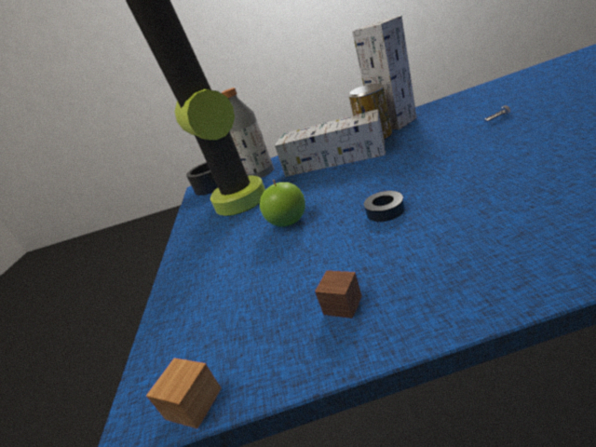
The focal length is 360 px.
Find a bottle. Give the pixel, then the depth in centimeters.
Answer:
[249,138], 77.3 centimeters

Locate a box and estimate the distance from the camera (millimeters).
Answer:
(387, 66), 748 millimeters

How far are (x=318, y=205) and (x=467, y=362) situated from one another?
35.4cm

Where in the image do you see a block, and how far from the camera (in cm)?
(184, 392), 31.0 cm

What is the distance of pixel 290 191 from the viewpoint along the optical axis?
553mm

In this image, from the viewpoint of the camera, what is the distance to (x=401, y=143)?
2.419ft

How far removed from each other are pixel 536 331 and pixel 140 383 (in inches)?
15.33

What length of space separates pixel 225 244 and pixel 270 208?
0.352ft

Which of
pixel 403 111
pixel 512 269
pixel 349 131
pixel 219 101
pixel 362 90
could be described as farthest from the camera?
pixel 403 111

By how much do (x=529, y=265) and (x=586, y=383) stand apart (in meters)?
1.062

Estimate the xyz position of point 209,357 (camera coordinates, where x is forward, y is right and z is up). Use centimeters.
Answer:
(39.0, -9.5, -14.3)

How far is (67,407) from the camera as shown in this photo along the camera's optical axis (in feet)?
5.446

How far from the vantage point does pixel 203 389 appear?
0.327 meters

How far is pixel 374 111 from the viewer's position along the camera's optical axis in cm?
73.5

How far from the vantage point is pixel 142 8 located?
0.533 meters

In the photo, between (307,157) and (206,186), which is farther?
(206,186)

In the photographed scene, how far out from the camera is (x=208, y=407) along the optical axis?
0.332m

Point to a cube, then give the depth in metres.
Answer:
(339, 293), 0.362 metres

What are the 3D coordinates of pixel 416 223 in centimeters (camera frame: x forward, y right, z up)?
(48.3, 15.8, -0.1)

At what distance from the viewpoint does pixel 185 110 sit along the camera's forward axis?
1.948ft

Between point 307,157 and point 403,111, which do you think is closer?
point 307,157
